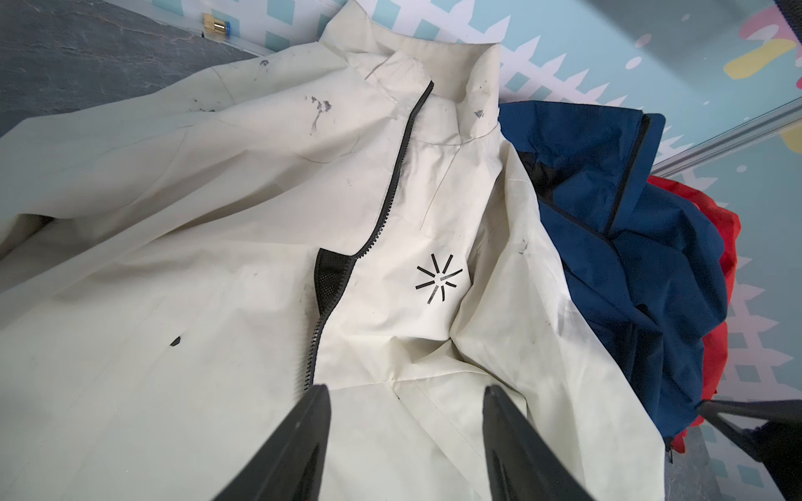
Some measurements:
In gripper coordinates, the offset from the fingertips to the black zipper near x=647, y=120 is 288 millimetres to the right, 60 millimetres up and 295 millimetres forward.
